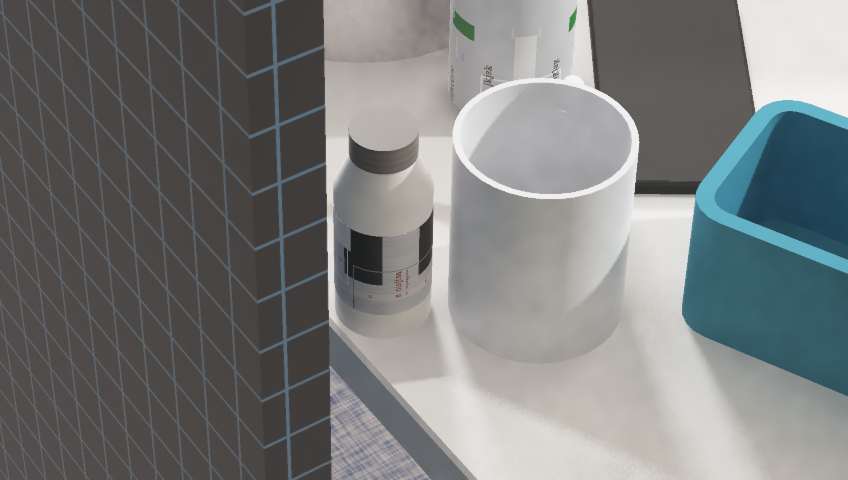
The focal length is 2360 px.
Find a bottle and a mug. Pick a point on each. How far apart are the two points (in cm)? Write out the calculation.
Bottle: pixel (383, 226), depth ≈ 100.8 cm
Mug: pixel (535, 245), depth ≈ 99.6 cm
Gap across the image ≈ 6.5 cm
Depth gap = 100.8 - 99.6 = 1.2 cm
Straight-line distance = √(gap across the image² + depth gap²) = √(6.5² + 1.2²) = 6.6 cm
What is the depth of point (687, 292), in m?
1.055
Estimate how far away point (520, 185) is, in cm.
107.4
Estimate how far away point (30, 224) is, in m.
0.698
